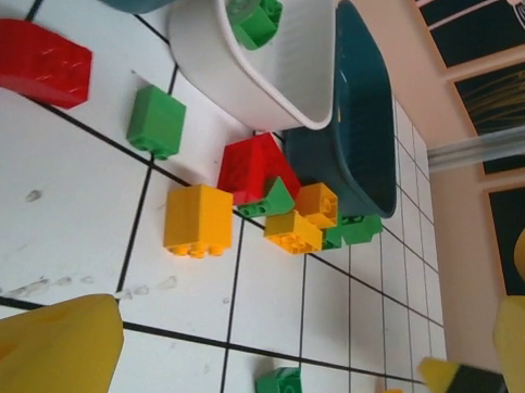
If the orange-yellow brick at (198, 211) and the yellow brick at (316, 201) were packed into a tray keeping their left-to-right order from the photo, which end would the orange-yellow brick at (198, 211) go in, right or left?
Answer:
left
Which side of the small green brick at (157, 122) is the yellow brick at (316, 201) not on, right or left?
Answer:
left
